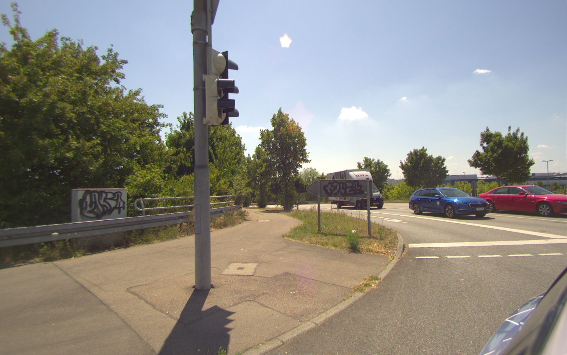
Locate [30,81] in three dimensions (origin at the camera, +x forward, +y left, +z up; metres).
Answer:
(7.35, 6.25, 2.23)

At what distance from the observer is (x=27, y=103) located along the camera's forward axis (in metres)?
6.52

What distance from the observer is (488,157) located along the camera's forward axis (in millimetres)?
33122

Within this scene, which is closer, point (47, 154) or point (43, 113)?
point (47, 154)

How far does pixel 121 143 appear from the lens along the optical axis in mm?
9244

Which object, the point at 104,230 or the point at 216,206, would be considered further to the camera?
the point at 216,206

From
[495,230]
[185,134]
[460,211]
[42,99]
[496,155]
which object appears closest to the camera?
[42,99]

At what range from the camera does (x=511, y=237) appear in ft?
26.1

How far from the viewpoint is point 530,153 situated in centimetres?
3950

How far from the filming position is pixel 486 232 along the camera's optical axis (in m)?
9.05

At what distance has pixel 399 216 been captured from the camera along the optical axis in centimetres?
1503

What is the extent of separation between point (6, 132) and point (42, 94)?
1.13 m

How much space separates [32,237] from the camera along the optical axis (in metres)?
5.58

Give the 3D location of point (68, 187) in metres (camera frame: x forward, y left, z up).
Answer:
(7.76, 5.59, -0.33)

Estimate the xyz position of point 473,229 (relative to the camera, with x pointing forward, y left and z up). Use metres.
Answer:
(9.63, -6.36, -1.75)

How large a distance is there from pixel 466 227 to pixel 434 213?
6.47m

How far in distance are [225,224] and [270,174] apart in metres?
14.2

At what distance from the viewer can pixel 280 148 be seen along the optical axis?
27594 mm

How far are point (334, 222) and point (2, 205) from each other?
8.41 meters

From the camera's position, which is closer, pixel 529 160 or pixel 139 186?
pixel 139 186

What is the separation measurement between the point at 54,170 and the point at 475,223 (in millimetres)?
15545

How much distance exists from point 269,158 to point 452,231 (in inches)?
645

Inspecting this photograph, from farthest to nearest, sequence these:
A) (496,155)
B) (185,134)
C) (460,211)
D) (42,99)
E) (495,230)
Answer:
(496,155) > (185,134) > (460,211) > (495,230) > (42,99)
